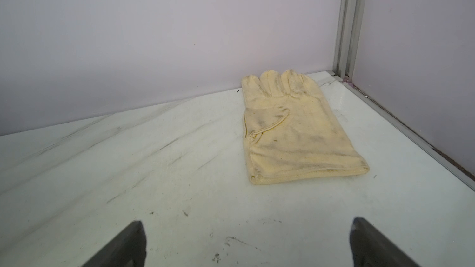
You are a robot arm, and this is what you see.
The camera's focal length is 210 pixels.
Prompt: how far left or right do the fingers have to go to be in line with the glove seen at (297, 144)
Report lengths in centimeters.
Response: Right: 7 cm

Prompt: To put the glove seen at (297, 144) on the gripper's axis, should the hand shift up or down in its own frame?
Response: Down

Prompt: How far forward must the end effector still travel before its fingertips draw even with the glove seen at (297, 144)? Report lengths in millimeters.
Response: 164 mm

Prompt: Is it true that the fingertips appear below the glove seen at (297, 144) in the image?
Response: Yes

